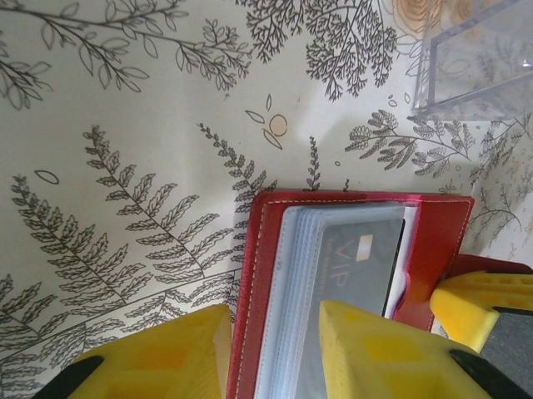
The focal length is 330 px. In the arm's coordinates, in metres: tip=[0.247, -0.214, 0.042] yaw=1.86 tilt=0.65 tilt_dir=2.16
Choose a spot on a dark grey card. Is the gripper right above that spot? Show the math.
Dark grey card: at (358, 258)
Going straight down, the gripper lands at: (229, 281)
Gap right in the picture ~ 0.053 m
Gap up in the picture ~ -0.002 m
Picture right, in the arm's axes = (cos(yaw), sin(yaw)) = (cos(1.86), sin(1.86)) = (-0.285, 0.958)
Picture up, in the arm's axes = (-sin(yaw), cos(yaw)) = (-0.958, -0.285)
Move = gap right * picture right + gap up * picture up = 0.053 * (-0.285, 0.958) + (-0.002) * (-0.958, -0.285) = (-0.013, 0.051) m
Target = tip + move = (0.247, -0.214) + (-0.013, 0.051) = (0.234, -0.163) m
Distance to move = sqrt((-0.013)**2 + 0.051**2) = 0.053 m
Lined up (within 0.02 m)? 0.053 >= 0.02, so no
